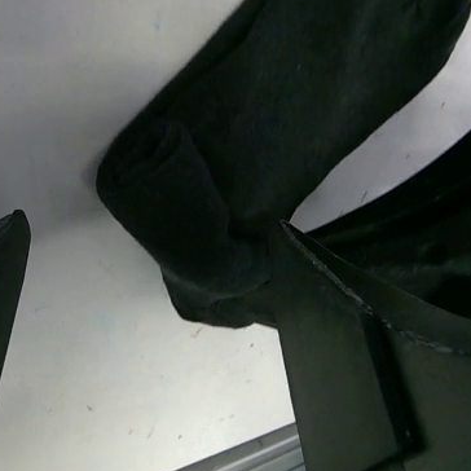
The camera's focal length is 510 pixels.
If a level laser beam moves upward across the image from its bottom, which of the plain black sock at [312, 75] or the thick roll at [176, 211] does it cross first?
the thick roll
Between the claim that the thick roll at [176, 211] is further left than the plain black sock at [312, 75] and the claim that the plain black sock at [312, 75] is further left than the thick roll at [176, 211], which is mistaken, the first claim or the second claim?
the second claim
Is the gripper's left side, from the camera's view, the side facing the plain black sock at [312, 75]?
no
